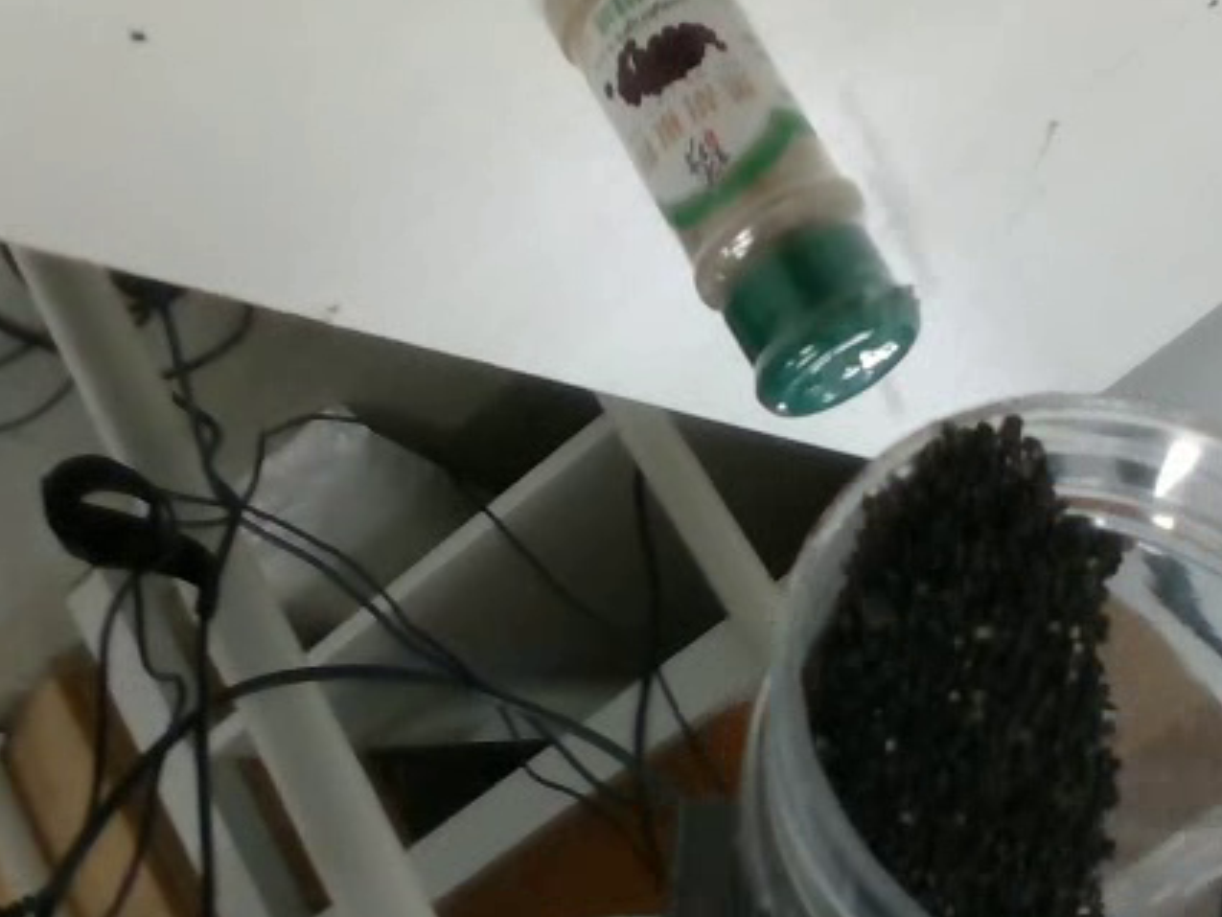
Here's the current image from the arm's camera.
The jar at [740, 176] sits 13.4 inches from the camera.
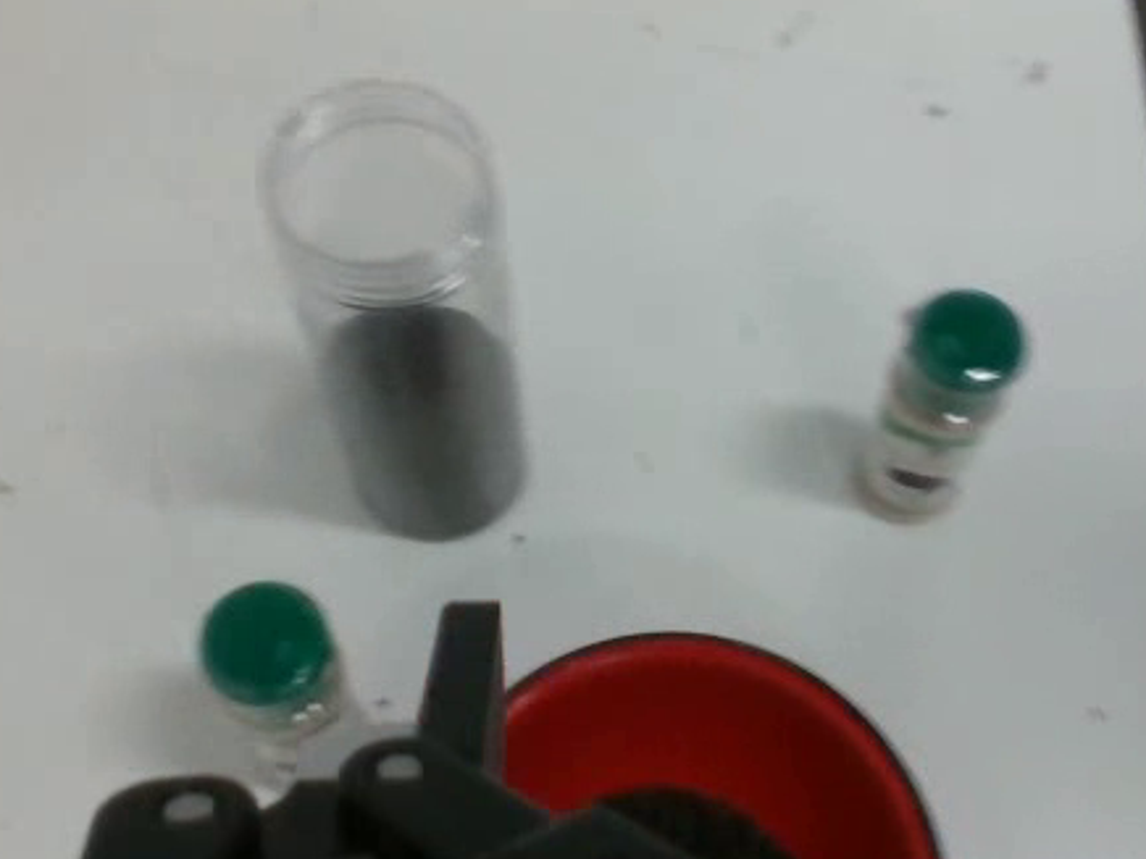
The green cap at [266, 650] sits 17.5 inches from the camera.
